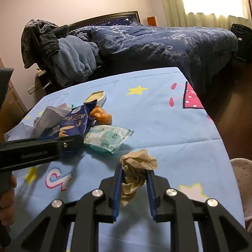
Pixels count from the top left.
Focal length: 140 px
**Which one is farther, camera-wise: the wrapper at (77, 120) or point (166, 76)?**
It would be point (166, 76).

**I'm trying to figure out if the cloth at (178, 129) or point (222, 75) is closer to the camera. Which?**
That's the cloth at (178, 129).

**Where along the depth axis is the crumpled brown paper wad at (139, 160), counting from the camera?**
Roughly 4.3 inches from the viewpoint.

